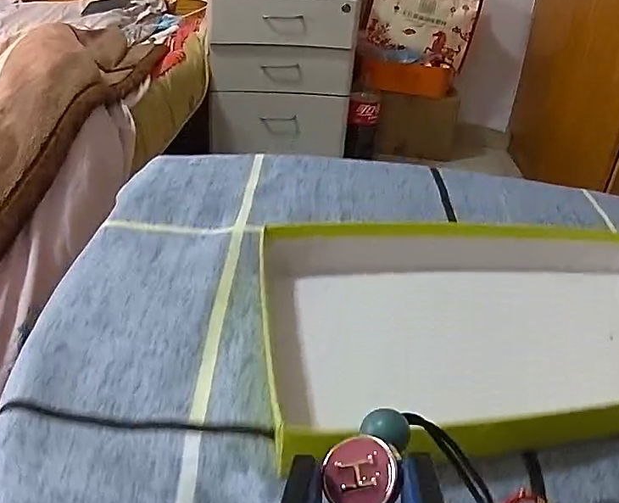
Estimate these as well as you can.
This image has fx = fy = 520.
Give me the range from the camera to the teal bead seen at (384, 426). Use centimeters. 12.8 centimeters
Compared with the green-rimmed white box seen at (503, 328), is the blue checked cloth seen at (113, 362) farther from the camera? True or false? False
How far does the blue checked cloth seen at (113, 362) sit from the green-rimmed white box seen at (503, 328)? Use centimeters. 21.9 centimeters
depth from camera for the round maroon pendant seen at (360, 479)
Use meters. 0.116 meters
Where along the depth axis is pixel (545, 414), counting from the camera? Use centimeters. 19.8 centimeters
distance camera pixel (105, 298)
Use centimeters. 29.3 centimeters
